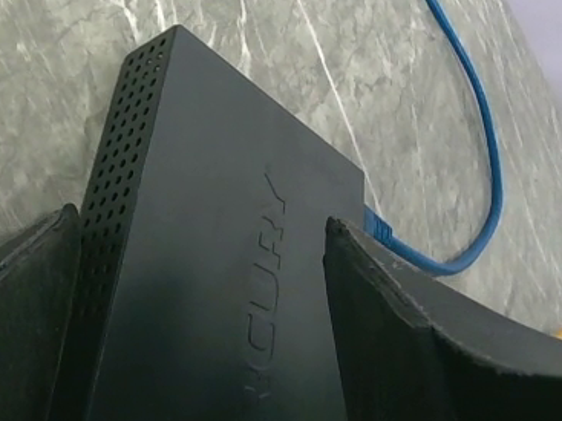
The camera is separated from the spot at <542, 352> by 7cm.
A string stretched from the spot at <406, 77> to the spot at <196, 404> would measure 27cm.
The camera's distance to the spot at <219, 178> comes out to 17cm.
The spot at <542, 352> and the spot at <464, 123> sit about 36cm from each other.
In camera coordinates, the spot at <464, 123> has a depth of 42cm.
The camera sees the spot at <140, 326> at a depth of 13cm.
Looking through the camera, the spot at <530, 140> is about 54cm away.
Seen from the camera, the spot at <196, 404> lies at a depth of 14cm.
